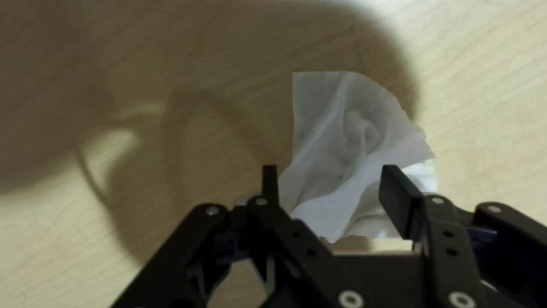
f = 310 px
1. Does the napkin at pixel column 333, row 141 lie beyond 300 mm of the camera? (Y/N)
N
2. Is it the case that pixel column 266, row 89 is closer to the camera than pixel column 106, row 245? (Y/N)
Y
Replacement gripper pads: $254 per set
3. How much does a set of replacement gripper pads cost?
A set of replacement gripper pads costs $254.
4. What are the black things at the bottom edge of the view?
Your gripper's fingers
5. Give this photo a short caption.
Gripper reaching for crumpled white tissue
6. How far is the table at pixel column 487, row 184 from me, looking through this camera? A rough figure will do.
206 mm
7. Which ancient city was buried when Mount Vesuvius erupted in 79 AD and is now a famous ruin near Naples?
Pompeii
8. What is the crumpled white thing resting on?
It is resting on a light wood-grain surface.
